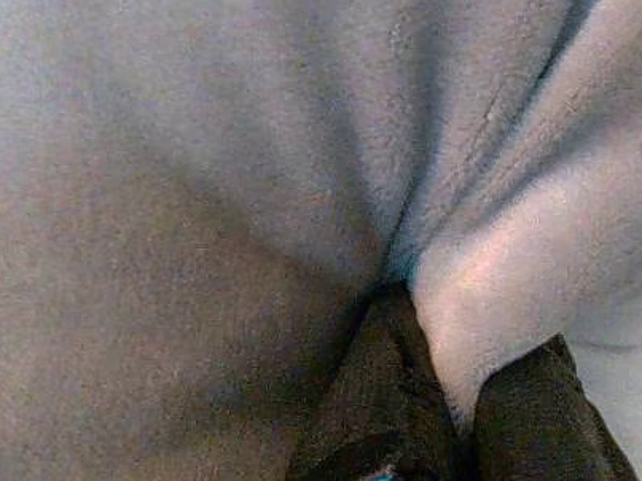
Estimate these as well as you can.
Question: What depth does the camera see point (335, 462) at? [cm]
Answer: 6.3 cm

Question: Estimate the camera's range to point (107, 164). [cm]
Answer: 7.0 cm

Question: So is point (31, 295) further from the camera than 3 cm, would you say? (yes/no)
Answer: yes

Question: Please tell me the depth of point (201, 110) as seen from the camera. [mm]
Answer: 71 mm

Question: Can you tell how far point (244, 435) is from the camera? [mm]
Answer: 78 mm

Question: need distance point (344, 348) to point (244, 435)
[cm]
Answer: 1.8 cm

